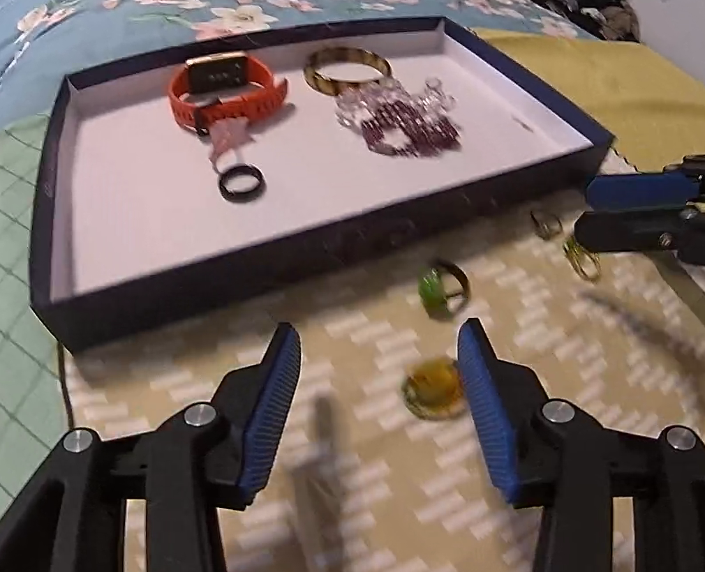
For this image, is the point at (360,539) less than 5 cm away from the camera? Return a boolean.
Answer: False
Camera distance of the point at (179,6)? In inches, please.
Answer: The depth is 18 in.
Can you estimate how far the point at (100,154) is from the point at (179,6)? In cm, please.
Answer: roughly 40 cm
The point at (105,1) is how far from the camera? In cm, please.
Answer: The camera is 46 cm from the point at (105,1).
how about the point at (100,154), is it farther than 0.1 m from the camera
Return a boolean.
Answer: True
